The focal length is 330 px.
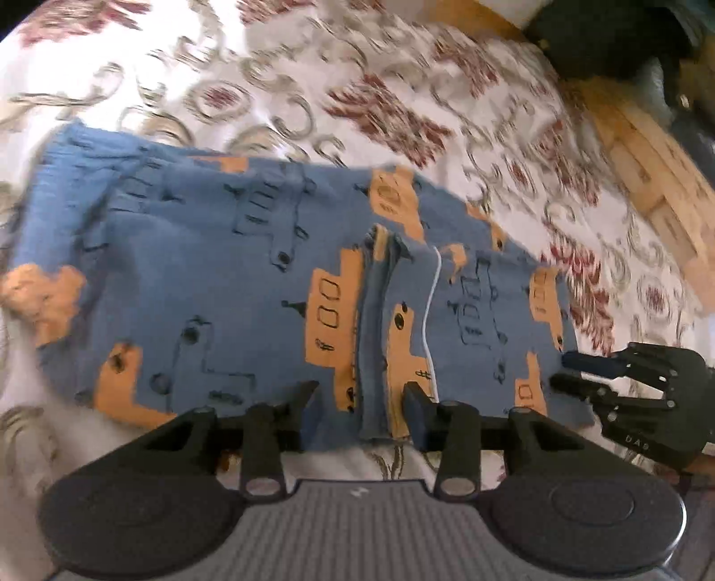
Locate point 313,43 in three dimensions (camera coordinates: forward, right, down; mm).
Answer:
(324, -61, -349)

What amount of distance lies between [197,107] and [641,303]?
0.61m

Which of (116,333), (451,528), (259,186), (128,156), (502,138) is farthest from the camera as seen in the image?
(502,138)

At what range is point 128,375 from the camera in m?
0.12

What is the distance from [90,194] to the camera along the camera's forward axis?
0.12 meters

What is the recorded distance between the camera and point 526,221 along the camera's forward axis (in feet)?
1.15

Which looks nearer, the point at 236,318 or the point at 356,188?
the point at 236,318

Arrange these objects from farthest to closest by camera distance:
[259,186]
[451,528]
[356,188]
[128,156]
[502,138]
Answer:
[502,138]
[356,188]
[259,186]
[128,156]
[451,528]

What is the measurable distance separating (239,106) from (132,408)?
24.8 cm

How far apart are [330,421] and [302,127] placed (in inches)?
10.04

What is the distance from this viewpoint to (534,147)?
0.47 m

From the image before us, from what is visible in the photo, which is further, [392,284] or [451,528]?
[392,284]

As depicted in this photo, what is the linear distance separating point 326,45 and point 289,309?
0.38 metres

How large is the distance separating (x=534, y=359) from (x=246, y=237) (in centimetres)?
23.4

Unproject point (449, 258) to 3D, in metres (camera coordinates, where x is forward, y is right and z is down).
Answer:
(0.233, 0.064, -0.038)

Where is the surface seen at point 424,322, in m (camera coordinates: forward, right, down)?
(0.206, 0.040, 0.007)

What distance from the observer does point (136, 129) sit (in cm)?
16.7

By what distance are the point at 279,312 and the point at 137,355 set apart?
2.99 inches

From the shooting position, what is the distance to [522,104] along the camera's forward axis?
1.555ft

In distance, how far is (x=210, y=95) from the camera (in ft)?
0.72

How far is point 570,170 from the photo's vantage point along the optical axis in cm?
46.8

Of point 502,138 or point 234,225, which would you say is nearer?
point 234,225

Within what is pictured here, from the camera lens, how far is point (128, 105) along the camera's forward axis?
15.9 centimetres
